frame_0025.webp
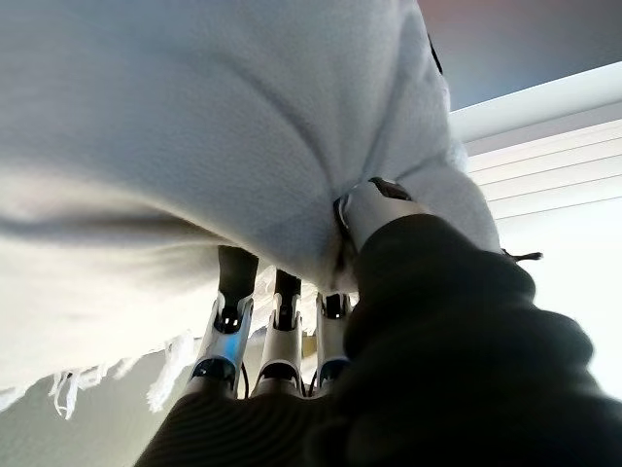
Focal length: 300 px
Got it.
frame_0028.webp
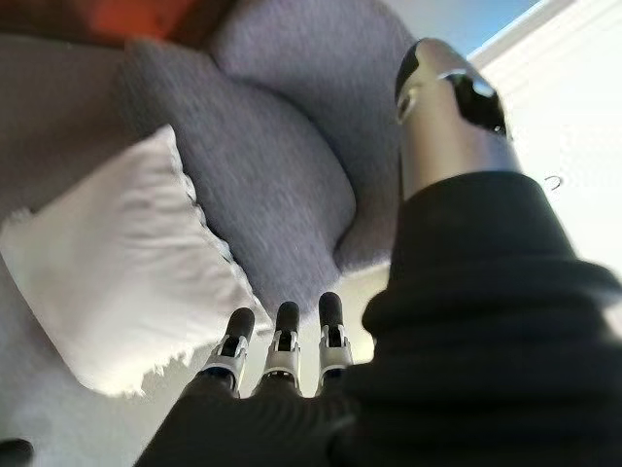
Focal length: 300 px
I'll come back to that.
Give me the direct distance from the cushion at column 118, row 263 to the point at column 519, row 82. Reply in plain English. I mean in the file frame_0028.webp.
Looks like 2009 millimeters.
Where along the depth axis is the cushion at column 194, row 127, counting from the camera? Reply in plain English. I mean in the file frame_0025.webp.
Its depth is about 72 millimeters.
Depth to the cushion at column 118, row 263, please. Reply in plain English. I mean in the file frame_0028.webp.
I'd say 459 millimeters.
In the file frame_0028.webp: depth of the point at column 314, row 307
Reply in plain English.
I'd say 579 millimeters.
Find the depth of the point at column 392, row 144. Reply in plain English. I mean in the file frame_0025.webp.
It's 101 millimeters away.
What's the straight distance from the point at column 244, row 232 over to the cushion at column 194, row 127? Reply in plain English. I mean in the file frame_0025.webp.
Estimated: 28 millimeters.
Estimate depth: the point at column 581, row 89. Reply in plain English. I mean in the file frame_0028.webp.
Looks like 1479 millimeters.
